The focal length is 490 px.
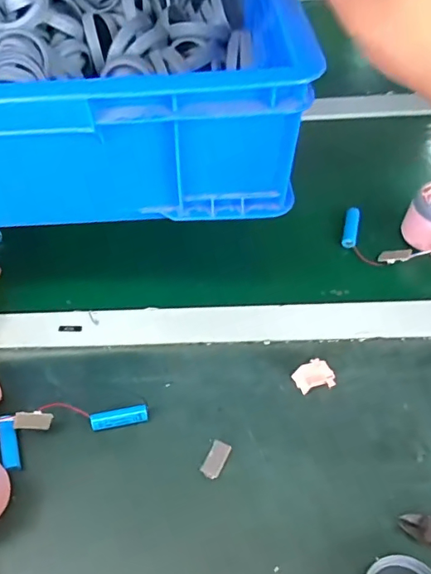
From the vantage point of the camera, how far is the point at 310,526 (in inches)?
14.39

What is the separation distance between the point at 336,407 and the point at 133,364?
188 millimetres

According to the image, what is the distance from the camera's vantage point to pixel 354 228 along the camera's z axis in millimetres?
555

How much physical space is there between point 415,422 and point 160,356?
23.4cm

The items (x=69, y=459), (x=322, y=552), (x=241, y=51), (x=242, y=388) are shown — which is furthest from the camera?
(x=241, y=51)

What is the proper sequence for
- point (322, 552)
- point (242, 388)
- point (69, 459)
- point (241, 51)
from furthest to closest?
point (241, 51)
point (242, 388)
point (69, 459)
point (322, 552)

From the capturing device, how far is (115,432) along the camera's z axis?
40.6 centimetres

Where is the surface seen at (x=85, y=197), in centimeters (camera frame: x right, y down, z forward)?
(-11.5, -7.5, 43.7)

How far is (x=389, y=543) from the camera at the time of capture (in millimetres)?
355

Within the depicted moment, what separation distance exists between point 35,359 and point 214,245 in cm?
22.3

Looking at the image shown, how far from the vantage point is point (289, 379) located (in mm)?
444

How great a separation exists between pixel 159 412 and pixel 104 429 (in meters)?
0.050

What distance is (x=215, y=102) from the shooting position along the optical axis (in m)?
0.347

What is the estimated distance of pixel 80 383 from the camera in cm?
43.4

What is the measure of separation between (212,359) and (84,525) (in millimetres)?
183

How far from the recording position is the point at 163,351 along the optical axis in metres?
0.457

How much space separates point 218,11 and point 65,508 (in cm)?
50.4

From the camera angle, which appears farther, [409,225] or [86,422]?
[409,225]

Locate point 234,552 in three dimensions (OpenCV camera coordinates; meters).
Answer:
(0.015, 0.202, 0.349)

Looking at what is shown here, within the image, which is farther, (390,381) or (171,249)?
(171,249)

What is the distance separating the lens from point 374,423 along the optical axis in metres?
0.424

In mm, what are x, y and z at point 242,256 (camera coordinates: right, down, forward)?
(28, -29, 559)

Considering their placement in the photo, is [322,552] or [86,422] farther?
[86,422]
